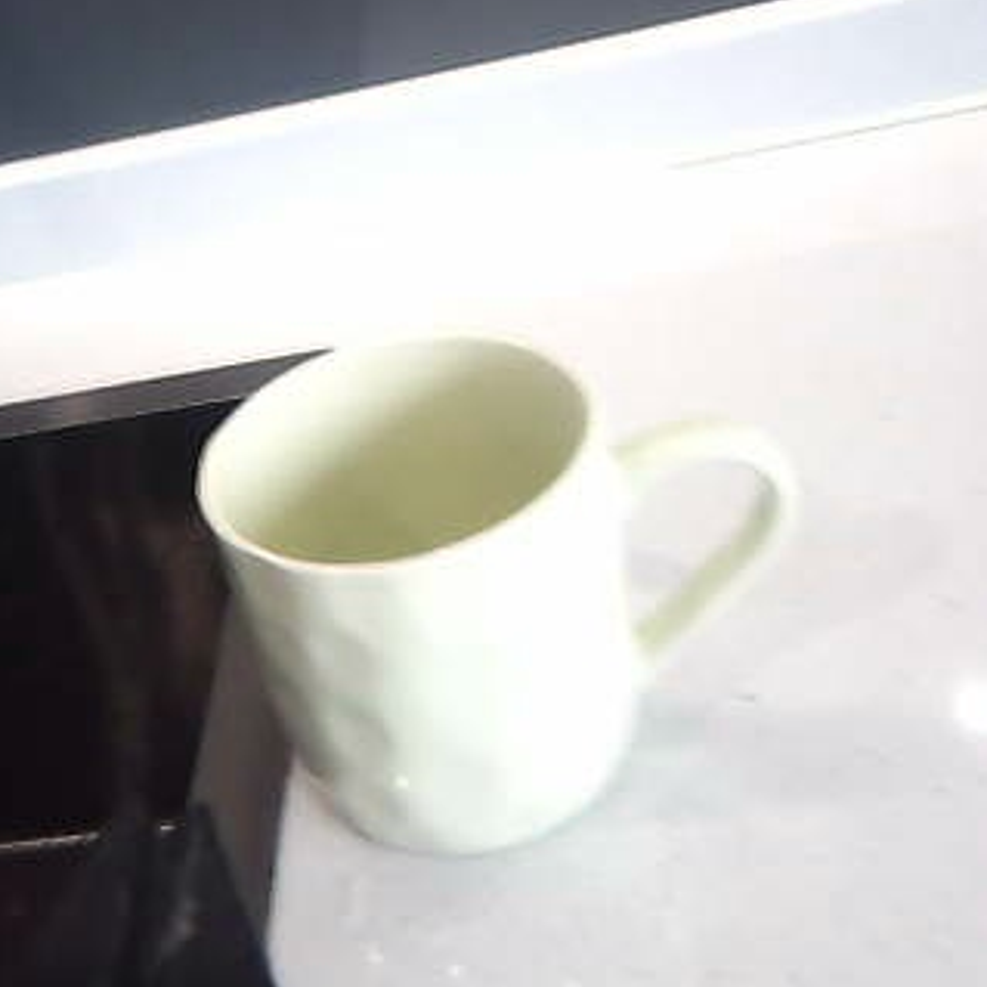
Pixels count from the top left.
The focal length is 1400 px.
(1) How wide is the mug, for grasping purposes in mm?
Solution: 113 millimeters.
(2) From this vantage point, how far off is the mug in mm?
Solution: 355 millimeters.
